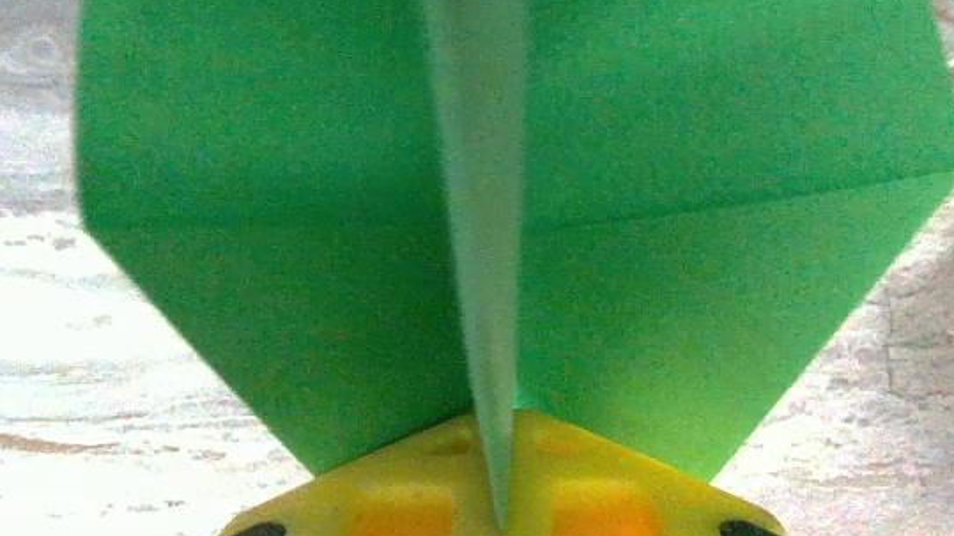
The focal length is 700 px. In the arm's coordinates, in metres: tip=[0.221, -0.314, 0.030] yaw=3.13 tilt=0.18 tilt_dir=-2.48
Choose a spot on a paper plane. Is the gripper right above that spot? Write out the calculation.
Paper plane: pixel (268, 84)
Where the gripper would land: (488, 406)
Error right in the picture ≈ -0.027 m
Error up in the picture ≈ 0.048 m
Picture right, in the arm's axes = (cos(yaw), sin(yaw)) = (cos(3.13), sin(3.13)) = (-1.000, 0.012)
Picture up, in the arm's axes = (-sin(yaw), cos(yaw)) = (-0.012, -1.000)
Move = error right × picture right + error up × picture up = -0.027 × (-1.000, 0.012) + 0.048 × (-0.012, -1.000) = (0.026, -0.048) m
Goal = tip + move = (0.221, -0.314) + (0.026, -0.048) = (0.247, -0.362) m
Length of the move = √(0.026² + (-0.048)²) = 0.055 m
Lined up (within 0.02 m)? 0.055 ≥ 0.02, so no
